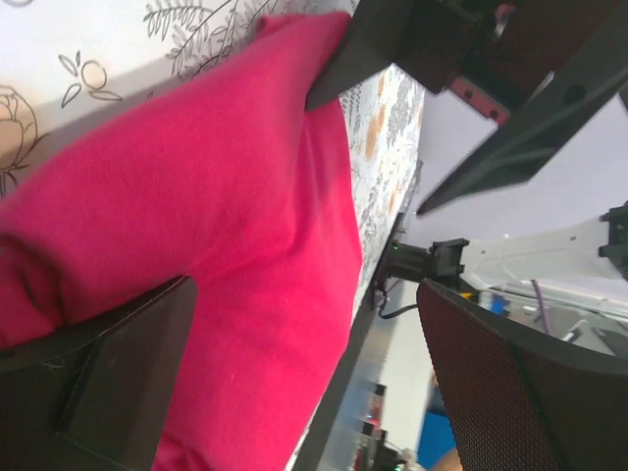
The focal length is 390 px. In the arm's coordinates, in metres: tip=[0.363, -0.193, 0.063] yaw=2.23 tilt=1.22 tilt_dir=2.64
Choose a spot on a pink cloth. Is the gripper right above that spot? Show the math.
Pink cloth: pixel (219, 183)
Spot straight below the gripper: (228, 267)
Gap right in the image ~ -0.006 m
Gap up in the image ~ 0.039 m
Image right, in the arm's axes = (cos(yaw), sin(yaw)) = (cos(2.23), sin(2.23)) = (-0.612, 0.790)
Image up, in the arm's axes = (-sin(yaw), cos(yaw)) = (-0.790, -0.612)
Move = gap right * image right + gap up * image up = -0.006 * (-0.612, 0.790) + 0.039 * (-0.790, -0.612) = (-0.027, -0.029) m
New position = tip + move = (0.363, -0.193) + (-0.027, -0.029) = (0.336, -0.222) m
Distance to move = sqrt((-0.027)**2 + (-0.029)**2) = 0.040 m
Lined up (within 0.02 m)? 0.040 >= 0.02, so no
